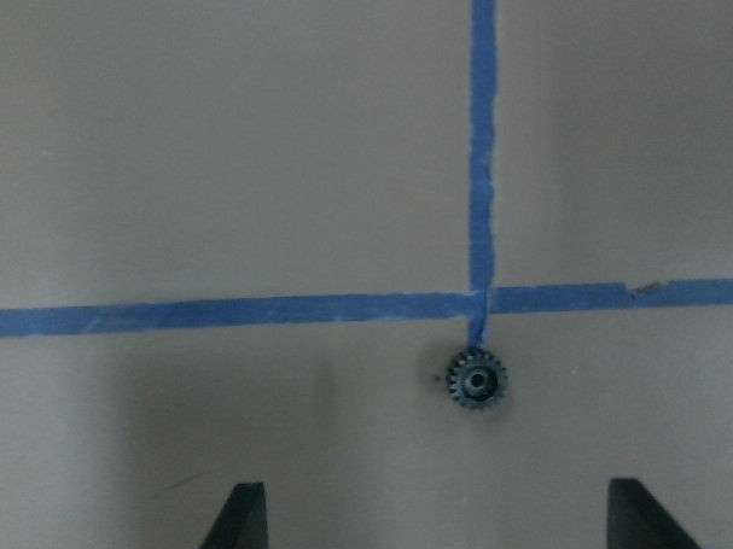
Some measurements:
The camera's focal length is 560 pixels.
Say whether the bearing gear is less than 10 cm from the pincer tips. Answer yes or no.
yes
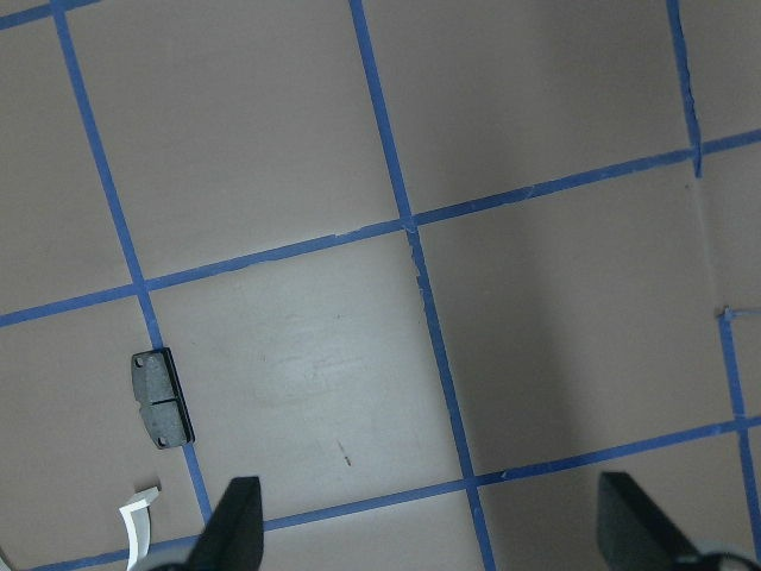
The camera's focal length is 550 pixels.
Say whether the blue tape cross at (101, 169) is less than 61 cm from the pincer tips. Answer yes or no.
yes
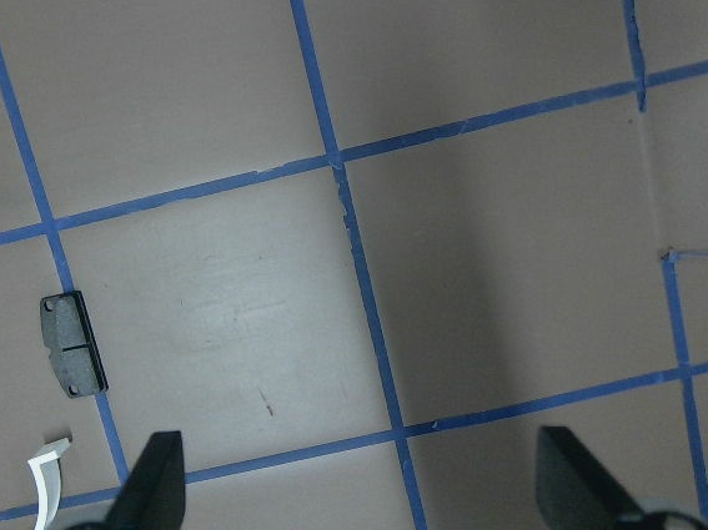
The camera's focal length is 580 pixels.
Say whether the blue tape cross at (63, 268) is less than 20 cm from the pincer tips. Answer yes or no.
no
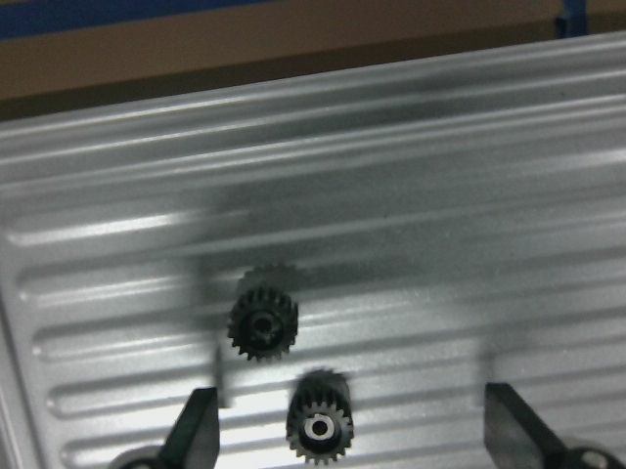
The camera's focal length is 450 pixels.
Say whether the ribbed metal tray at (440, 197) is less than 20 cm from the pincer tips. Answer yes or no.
yes
